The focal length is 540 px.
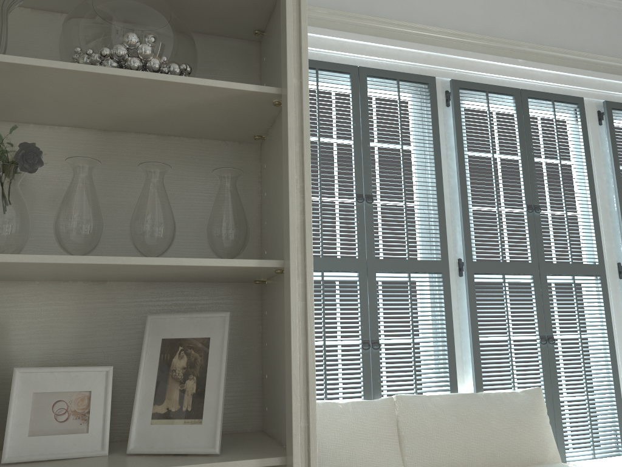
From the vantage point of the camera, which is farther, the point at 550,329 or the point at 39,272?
the point at 550,329

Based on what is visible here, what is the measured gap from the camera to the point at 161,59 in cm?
123

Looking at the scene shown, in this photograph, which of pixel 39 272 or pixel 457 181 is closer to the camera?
pixel 39 272

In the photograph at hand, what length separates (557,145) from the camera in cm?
296

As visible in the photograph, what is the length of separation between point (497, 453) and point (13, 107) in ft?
7.28

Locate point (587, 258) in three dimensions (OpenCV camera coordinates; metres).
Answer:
(1.47, 0.13, 2.87)

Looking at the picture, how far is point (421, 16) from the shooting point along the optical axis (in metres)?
2.87

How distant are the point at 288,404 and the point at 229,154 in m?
0.75

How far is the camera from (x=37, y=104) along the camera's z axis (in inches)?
50.7

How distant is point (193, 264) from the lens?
1126 mm

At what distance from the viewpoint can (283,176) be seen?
1.21m

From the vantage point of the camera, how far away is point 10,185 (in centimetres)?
120

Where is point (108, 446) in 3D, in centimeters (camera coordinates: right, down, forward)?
(-44, 46, 117)

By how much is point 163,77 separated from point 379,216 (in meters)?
1.62

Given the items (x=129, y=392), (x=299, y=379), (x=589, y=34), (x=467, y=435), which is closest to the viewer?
(x=299, y=379)

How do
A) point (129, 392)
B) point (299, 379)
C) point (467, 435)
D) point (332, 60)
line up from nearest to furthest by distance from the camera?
point (299, 379)
point (129, 392)
point (467, 435)
point (332, 60)

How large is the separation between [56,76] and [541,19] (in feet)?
9.44

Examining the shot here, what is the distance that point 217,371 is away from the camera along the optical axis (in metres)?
1.20

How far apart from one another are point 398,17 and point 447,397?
192 centimetres

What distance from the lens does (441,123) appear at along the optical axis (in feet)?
9.24

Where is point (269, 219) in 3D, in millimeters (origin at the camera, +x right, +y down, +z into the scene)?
(-109, -36, 1432)

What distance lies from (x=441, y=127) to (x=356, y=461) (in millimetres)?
1684
